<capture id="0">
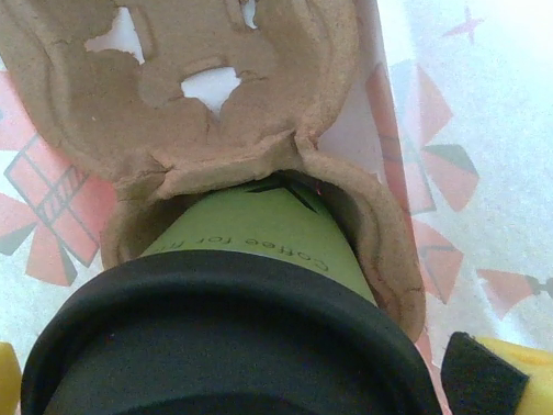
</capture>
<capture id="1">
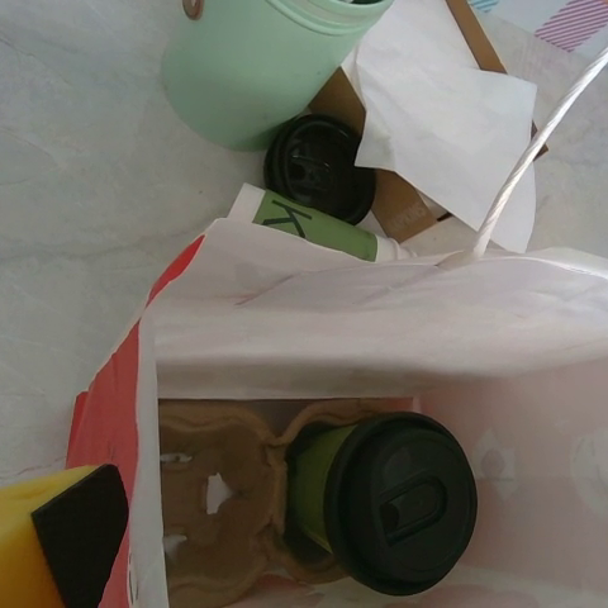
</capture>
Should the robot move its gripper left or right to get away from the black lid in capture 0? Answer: right
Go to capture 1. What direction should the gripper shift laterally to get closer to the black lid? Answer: right
